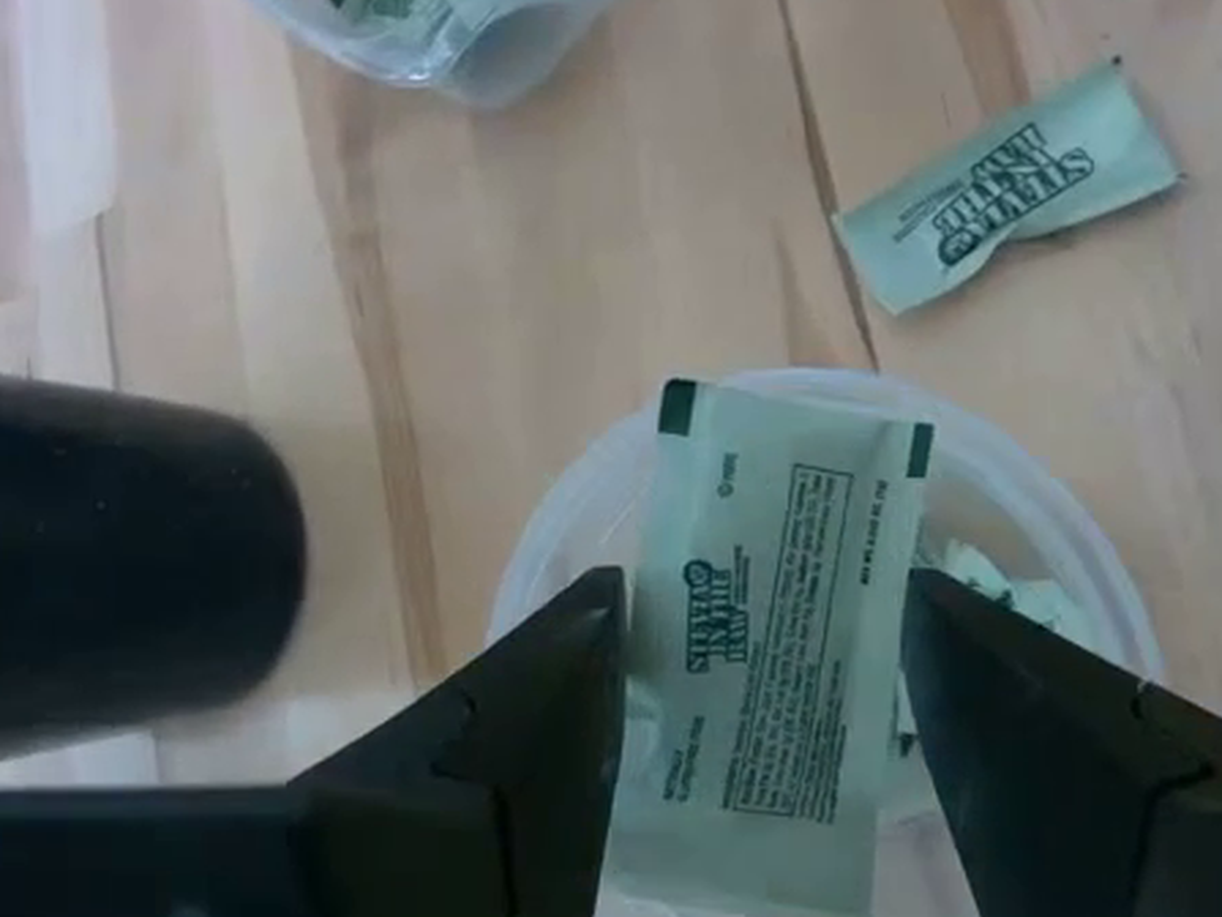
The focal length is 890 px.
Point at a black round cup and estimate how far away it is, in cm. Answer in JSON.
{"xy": [58, 539], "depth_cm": 17.6}
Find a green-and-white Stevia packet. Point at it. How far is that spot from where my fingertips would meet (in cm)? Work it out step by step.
Where the fingertips would meet: pixel (768, 608), depth ≈ 11.0 cm
Green-and-white Stevia packet: pixel (1070, 159), depth ≈ 17.2 cm
Ahead = object depth - fingertip depth = 17.2 - 11.0 = 6.2 cm
Right of the fingertips ≈ 6.5 cm
Down from the fingertips ≈ -7.7 cm
Distance = √(ahead² + right² + down²) = √(6.2² + 6.5² + (-7.7)²) = 11.8 cm
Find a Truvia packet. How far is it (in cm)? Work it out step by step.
Pixel: (784, 500)
Edges: (631, 637), (896, 672)
Size in the image = √((896 - 631)² + (672 - 637)²) = 267 px
Real size ≈ 2.9 cm
Distance = focal length × real size / size in the image = 890 × 2.9 / 267 = 9.7 cm
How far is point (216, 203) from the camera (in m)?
0.266
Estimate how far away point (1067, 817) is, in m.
0.069
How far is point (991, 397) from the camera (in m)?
0.177
